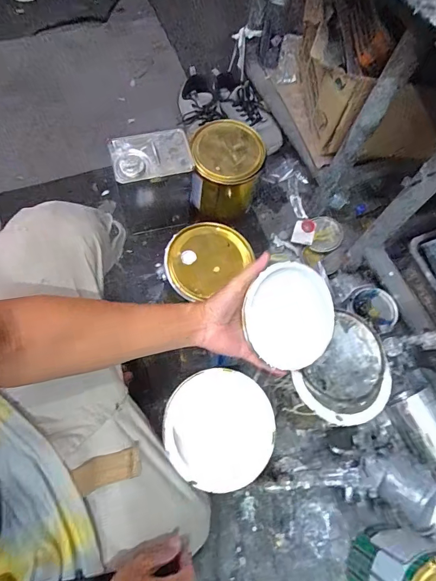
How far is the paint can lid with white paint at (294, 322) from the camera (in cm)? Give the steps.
Opposite edges: (288, 261), (288, 371)
Real span ~ 16.2 cm
Apparent span = 371 - 261 = 110 px
Focal length ~ 380 px
Depth = focal length * real span / apparent span = 380 * 16.2 / 110 = 56.0 cm
